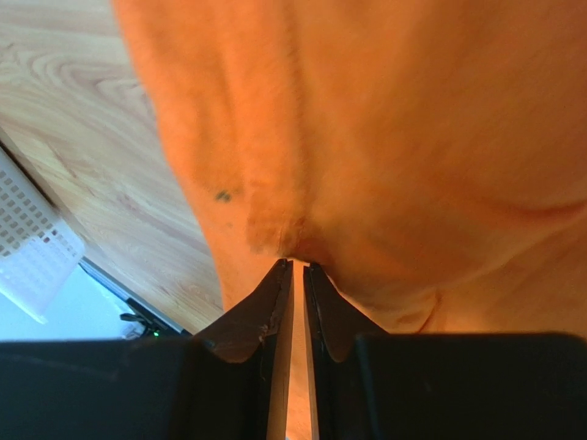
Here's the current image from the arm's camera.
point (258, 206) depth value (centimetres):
15.3
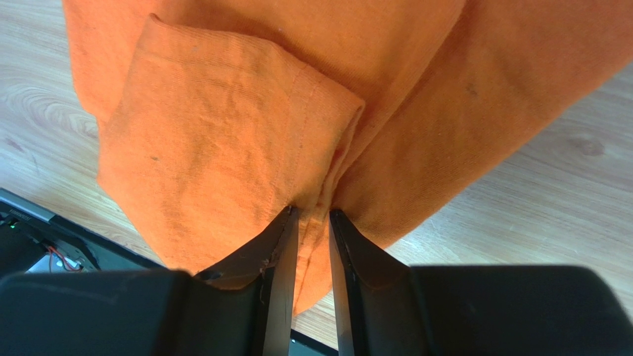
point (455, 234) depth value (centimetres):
13.3
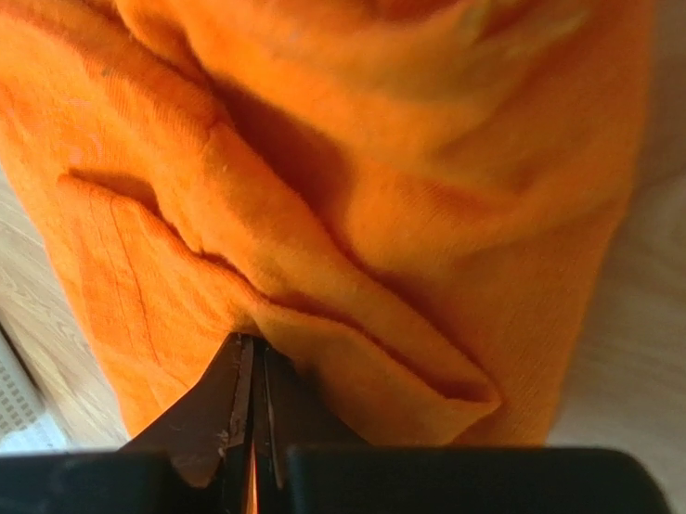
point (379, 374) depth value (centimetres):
10.7
